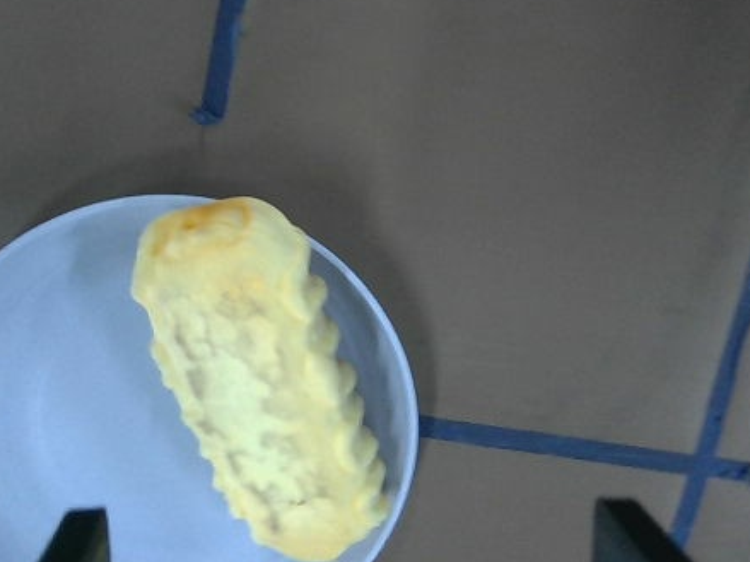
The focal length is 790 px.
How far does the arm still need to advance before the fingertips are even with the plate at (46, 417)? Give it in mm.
I'd say 168 millimeters.
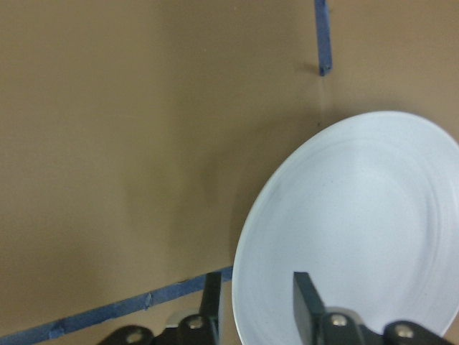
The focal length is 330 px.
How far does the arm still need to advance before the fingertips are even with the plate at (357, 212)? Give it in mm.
I'd say 91 millimeters.
